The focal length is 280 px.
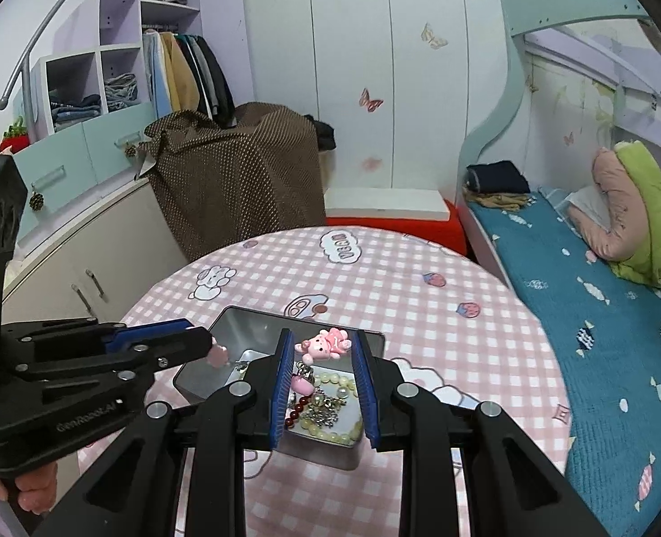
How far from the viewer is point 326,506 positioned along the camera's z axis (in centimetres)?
15.0

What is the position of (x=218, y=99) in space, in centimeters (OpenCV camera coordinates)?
(-54.2, -83.4, 110.1)

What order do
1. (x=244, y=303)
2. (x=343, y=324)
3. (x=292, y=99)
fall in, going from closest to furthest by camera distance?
(x=343, y=324) < (x=244, y=303) < (x=292, y=99)

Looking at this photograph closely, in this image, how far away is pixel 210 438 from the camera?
0.055m

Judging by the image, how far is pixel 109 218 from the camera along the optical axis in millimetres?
663

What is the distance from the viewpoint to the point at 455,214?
1334mm

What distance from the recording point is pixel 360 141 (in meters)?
1.368

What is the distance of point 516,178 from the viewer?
1070mm

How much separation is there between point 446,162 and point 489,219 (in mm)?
461

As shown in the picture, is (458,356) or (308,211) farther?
(308,211)

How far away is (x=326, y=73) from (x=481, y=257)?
115.7 cm

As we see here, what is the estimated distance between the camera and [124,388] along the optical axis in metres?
0.067

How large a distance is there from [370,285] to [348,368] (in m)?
0.138

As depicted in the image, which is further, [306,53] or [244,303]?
[306,53]

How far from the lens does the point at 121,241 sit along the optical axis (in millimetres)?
722

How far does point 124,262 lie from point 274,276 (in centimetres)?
70.3

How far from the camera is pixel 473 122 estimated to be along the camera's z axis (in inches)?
46.21

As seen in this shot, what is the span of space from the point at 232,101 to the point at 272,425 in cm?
154.2

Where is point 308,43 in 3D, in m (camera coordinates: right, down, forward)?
(-0.099, -1.148, 1.068)

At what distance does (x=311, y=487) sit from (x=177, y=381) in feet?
0.435

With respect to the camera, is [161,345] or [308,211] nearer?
[161,345]

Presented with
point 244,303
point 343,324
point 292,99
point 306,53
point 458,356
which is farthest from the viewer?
point 292,99

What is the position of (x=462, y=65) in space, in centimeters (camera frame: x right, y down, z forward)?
(68.4, -102.4, 100.4)
